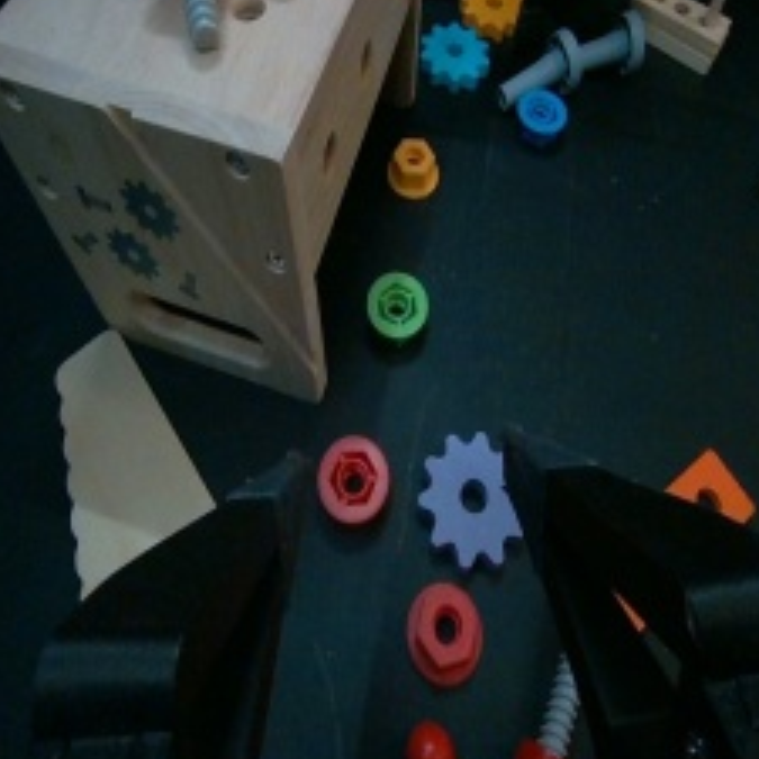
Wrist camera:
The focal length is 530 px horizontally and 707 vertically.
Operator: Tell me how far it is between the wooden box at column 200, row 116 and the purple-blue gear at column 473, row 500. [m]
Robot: approximately 0.164 m
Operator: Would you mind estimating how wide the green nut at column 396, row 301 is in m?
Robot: approximately 0.031 m
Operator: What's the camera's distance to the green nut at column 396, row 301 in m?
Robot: approximately 0.280 m
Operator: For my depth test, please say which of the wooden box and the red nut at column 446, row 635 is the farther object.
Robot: the red nut
